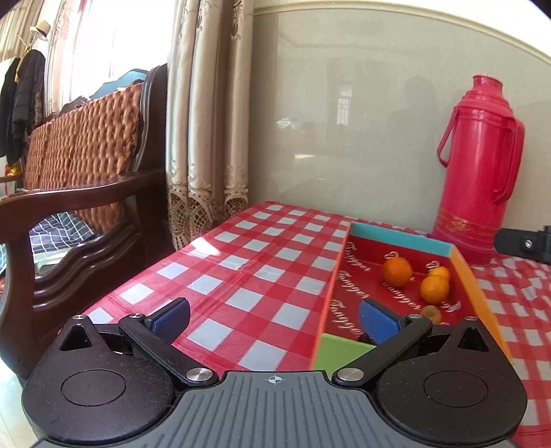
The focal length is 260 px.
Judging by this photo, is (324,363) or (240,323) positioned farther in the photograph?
(240,323)

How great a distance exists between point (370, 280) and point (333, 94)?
44.5 cm

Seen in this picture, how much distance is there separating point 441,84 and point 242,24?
0.489 metres

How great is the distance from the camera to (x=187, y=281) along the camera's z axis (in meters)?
0.305

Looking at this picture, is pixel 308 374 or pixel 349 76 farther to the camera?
pixel 349 76

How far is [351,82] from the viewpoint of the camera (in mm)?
506

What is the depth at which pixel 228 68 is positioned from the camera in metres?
0.520

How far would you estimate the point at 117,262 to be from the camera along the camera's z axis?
58.0 centimetres

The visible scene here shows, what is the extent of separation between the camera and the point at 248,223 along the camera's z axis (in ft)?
1.622

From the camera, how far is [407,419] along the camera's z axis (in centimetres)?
4.0

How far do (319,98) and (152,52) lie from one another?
0.775m

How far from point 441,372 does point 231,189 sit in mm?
623

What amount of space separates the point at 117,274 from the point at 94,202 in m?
0.211

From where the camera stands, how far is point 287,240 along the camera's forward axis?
437mm

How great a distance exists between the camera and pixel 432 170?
49.8 centimetres

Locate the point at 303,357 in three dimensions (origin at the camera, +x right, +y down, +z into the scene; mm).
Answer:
(25, 105, 210)

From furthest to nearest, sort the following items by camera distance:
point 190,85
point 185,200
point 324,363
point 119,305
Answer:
1. point 185,200
2. point 190,85
3. point 119,305
4. point 324,363

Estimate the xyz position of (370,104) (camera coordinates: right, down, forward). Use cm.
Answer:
(21.9, -30.6, 50.8)

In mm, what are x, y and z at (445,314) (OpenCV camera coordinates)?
(212, 95, 261)

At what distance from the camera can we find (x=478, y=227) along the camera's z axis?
36.1 centimetres

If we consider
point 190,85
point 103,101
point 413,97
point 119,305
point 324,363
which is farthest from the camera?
point 103,101

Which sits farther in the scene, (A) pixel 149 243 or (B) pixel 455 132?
(A) pixel 149 243

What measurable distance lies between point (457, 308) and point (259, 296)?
9.85 inches
